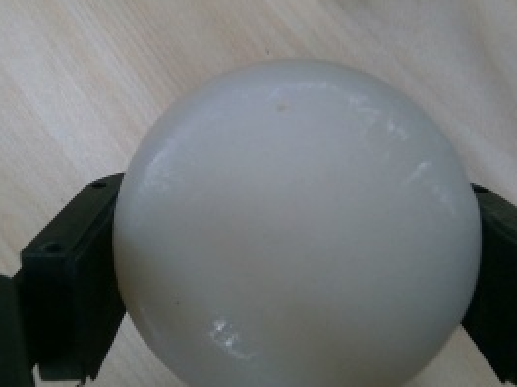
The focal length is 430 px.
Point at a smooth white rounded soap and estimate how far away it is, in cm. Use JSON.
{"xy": [295, 240], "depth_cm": 6.9}
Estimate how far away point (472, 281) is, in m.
0.076
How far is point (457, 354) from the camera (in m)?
0.150
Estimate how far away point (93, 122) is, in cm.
15.8
